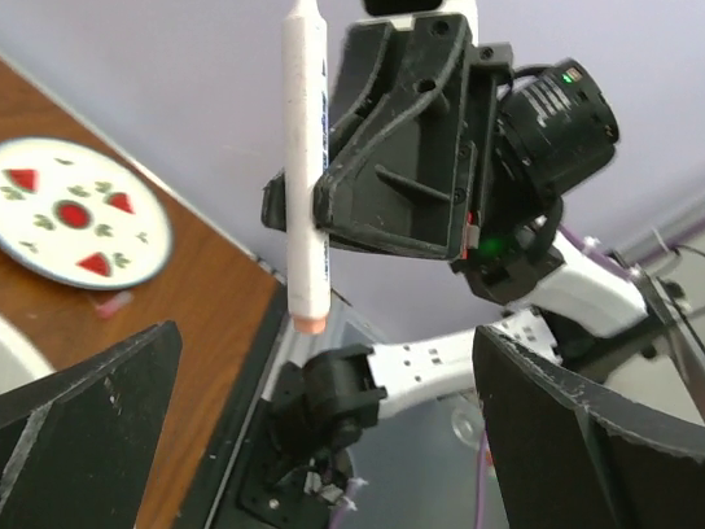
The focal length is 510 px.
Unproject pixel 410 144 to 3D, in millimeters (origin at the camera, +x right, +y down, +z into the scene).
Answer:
(22, -47, 195)

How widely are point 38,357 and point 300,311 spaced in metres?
0.211

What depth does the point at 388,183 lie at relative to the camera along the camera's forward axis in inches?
6.96

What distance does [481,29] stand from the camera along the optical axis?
0.581m

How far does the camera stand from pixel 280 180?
15.2 centimetres

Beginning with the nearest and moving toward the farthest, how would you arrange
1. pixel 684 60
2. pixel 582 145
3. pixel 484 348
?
pixel 484 348, pixel 582 145, pixel 684 60

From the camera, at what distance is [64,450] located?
88mm

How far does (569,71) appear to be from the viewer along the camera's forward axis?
265 millimetres

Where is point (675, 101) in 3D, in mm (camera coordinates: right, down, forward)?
(385, -194, 591)

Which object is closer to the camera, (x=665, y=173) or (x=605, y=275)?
(x=605, y=275)

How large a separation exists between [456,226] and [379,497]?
0.518m

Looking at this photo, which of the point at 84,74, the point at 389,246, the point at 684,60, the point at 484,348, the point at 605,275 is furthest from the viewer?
the point at 84,74

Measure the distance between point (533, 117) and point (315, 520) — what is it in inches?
18.24

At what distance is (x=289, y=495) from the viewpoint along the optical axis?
1.738 feet

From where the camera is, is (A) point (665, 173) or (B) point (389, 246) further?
(A) point (665, 173)

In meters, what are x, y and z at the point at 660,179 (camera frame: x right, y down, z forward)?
(0.398, -0.110, 0.646)

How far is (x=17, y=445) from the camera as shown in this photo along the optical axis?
7.5cm

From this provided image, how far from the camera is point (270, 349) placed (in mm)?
656

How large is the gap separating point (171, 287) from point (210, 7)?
1.147 ft

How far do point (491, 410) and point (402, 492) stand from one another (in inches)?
23.33

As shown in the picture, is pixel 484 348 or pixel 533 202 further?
pixel 533 202

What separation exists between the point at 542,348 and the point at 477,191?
13.06 inches

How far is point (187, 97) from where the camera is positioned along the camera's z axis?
0.686m
